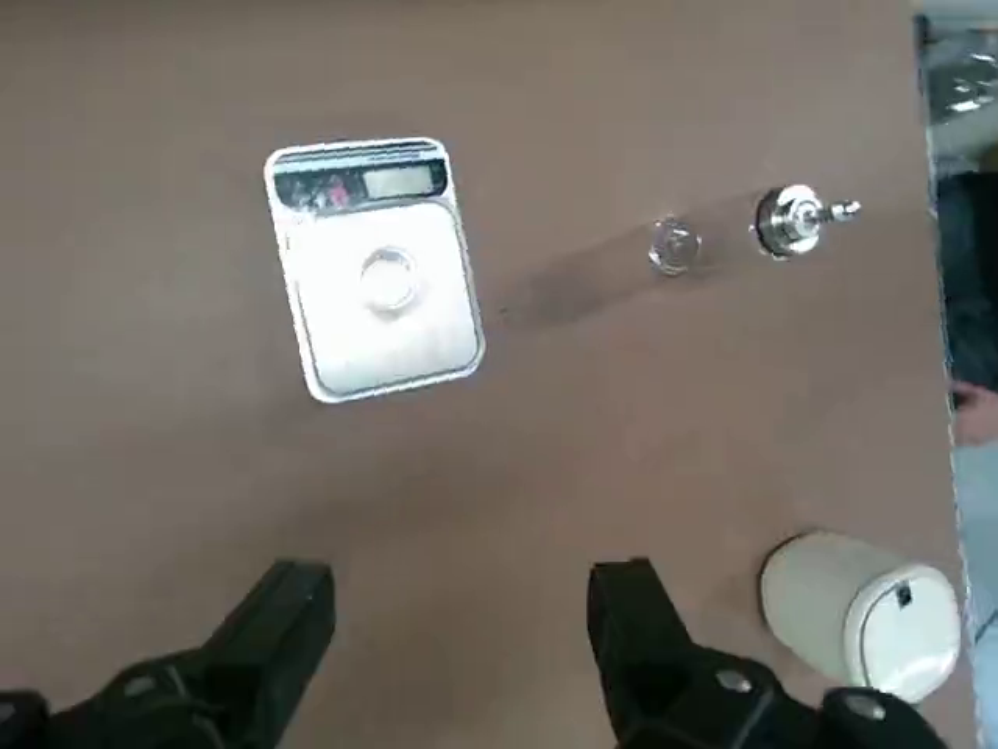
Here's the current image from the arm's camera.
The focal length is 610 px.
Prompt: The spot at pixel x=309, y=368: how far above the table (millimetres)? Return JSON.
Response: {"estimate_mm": 21}

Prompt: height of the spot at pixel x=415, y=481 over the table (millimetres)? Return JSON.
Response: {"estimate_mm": 0}

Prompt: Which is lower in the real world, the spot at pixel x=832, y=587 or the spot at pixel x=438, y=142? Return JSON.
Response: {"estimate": "spot at pixel x=438, y=142"}

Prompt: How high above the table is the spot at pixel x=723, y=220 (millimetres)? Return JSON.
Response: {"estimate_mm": 98}

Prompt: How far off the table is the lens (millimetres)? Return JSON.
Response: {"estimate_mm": 529}

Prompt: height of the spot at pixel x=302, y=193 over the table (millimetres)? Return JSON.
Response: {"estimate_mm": 16}

